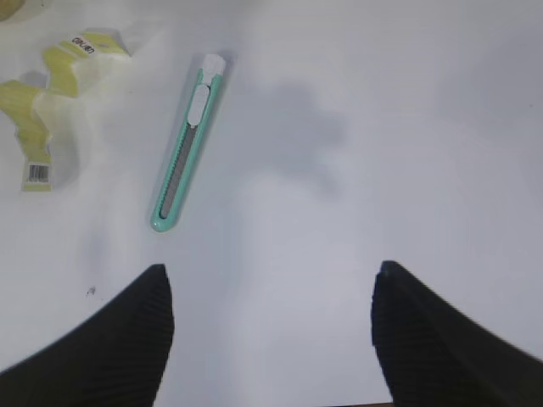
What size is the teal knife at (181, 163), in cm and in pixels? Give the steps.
Physical span ≈ 12.6 cm
Edge pixels: (160, 231), (217, 54)
Span in the image = √((217 − 160)² + (231 − 54)²) = 186 px
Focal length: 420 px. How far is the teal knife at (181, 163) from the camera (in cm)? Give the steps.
Distance = focal length × physical span ÷ span in the image = 420 × 12.6 ÷ 186 = 28.5 cm
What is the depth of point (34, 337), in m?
0.300
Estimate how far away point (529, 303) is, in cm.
28.7
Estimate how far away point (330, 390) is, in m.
0.294
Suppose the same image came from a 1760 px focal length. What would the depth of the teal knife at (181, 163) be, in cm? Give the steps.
Distance = focal length × physical span ÷ span in the image = 1760 × 12.6 ÷ 186 = 119.2 cm
